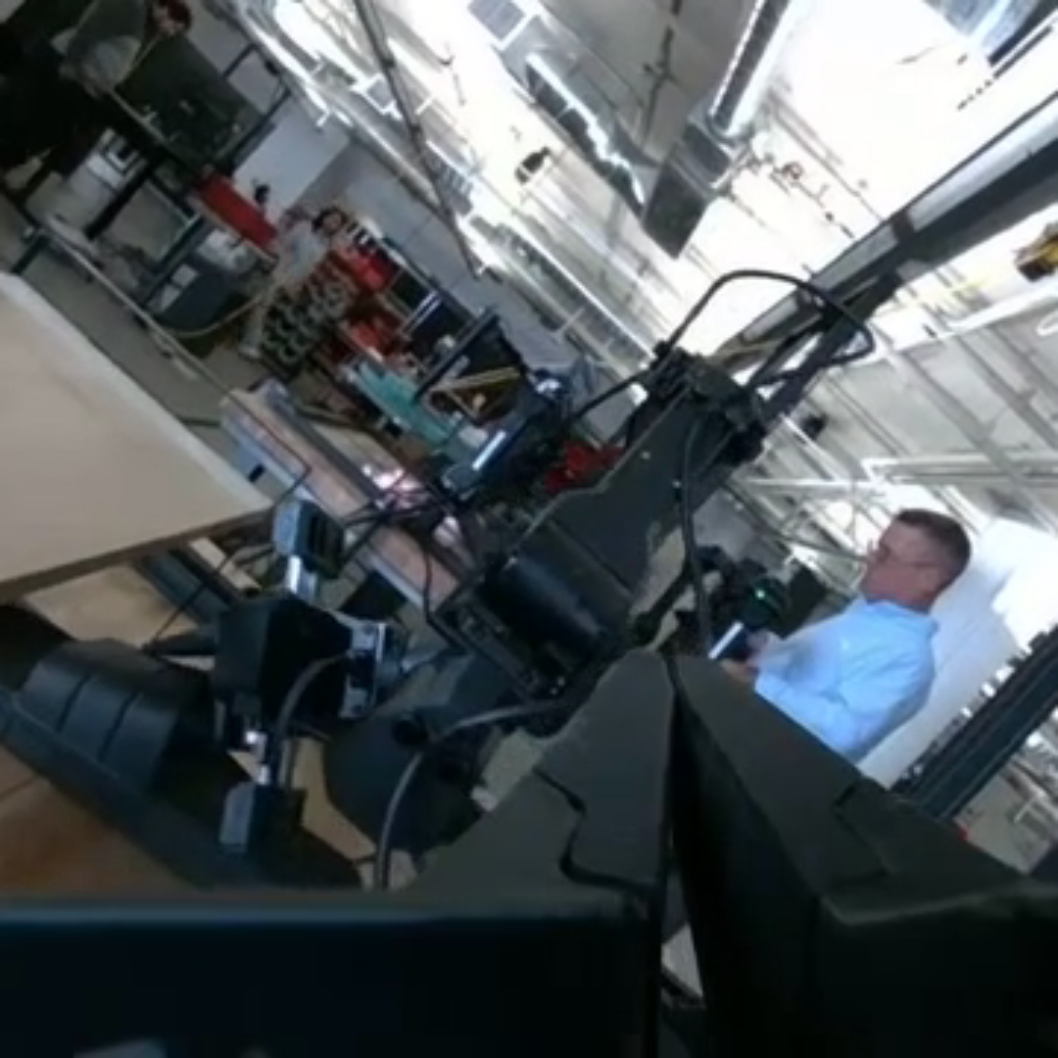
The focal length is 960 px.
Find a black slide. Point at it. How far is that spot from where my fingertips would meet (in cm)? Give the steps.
Where the fingertips would meet: at (685, 703), depth ≈ 11.0 cm
Black slide: at (98, 709), depth ≈ 46.6 cm
Ahead = object depth - fingertip depth = 46.6 - 11.0 = 35.6 cm
Right of the fingertips ≈ -25.5 cm
Down from the fingertips ≈ 6.6 cm
Straight-line distance = √(ahead² + right² + down²) = √(35.6² + (-25.5)² + 6.6²) = 44.3 cm
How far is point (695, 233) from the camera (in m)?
4.991
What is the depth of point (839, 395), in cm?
517.6
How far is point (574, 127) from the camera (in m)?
4.953
